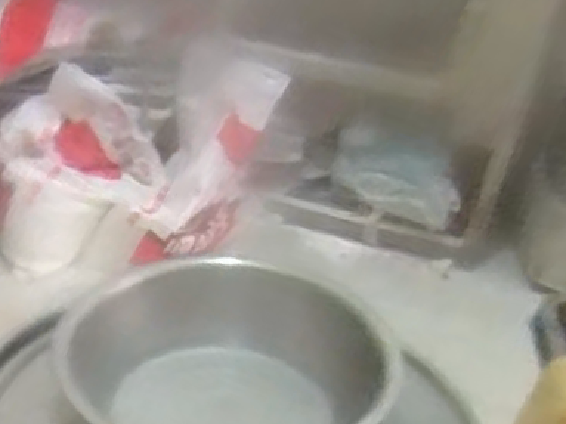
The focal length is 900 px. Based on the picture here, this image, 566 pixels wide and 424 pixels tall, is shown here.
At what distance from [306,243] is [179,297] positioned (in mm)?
1091

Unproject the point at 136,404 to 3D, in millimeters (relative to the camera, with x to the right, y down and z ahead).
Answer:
(-153, 201, 927)

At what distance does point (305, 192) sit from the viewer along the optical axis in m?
2.17

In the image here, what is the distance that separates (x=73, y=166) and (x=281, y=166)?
1.685 feet

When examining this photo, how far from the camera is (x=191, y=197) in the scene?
71.49 inches

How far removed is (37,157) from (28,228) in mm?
151

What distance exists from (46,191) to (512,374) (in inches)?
38.47

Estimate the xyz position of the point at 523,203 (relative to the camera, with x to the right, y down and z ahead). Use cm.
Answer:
(50.6, -1.4, 199.5)

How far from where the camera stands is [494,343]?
177.9 centimetres

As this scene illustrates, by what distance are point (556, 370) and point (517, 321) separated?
98.9 centimetres

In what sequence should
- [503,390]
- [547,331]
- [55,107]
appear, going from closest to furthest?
[547,331], [503,390], [55,107]

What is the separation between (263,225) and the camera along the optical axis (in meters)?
2.04

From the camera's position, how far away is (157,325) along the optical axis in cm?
95.5

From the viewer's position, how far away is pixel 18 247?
1.81 m

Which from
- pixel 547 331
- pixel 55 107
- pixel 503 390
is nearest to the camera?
pixel 547 331

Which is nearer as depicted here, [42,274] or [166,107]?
[42,274]

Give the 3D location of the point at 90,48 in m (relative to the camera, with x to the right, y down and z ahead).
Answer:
(-0.436, -0.370, 2.078)

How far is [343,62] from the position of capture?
1.96 metres

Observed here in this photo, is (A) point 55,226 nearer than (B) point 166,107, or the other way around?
(A) point 55,226

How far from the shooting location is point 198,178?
1837mm

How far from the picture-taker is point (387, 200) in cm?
209.3

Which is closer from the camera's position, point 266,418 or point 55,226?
point 266,418

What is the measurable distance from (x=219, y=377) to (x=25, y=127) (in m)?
1.11
